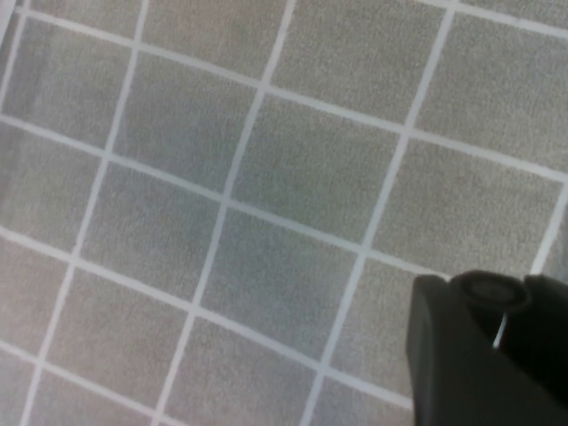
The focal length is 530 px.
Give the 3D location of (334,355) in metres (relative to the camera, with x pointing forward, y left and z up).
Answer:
(0.175, -0.019, -0.045)

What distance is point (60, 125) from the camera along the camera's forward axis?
20.0 centimetres

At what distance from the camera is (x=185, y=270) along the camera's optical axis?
7.38 inches

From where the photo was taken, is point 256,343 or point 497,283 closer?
point 497,283

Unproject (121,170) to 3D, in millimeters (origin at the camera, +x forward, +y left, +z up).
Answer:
(194, 56, 17)

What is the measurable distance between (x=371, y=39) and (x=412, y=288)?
0.080 m

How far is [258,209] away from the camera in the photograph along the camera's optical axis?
0.594 ft

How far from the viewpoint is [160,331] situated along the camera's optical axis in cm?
19.0

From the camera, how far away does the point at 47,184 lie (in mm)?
202

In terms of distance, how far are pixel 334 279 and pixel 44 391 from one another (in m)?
0.117

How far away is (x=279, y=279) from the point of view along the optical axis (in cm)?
17.9

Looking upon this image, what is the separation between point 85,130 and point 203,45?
54 mm

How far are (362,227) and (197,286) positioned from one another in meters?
0.060

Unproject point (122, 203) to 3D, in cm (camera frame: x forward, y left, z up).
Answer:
(19.4, 5.6, 0.5)

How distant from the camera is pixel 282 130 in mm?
179

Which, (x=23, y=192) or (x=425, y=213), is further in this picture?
(x=23, y=192)

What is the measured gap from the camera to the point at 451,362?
7.9cm

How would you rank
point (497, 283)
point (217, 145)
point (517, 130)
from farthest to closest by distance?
point (217, 145) > point (517, 130) > point (497, 283)

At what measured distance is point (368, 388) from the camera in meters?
0.172

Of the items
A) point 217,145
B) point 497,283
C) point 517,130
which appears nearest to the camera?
point 497,283

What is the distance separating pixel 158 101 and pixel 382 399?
4.97 inches
